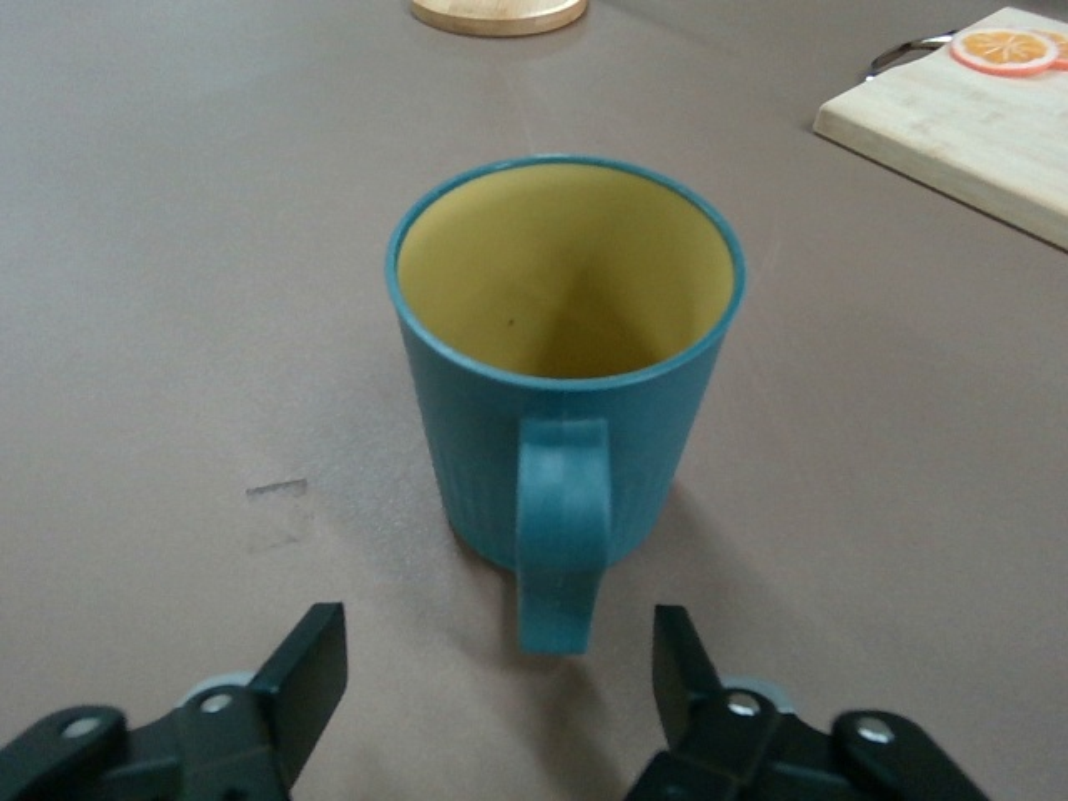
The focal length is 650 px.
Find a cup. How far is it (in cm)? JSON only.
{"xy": [568, 434], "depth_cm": 12.7}
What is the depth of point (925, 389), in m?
0.25
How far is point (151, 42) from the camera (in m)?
0.44
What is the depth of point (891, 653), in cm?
18.9
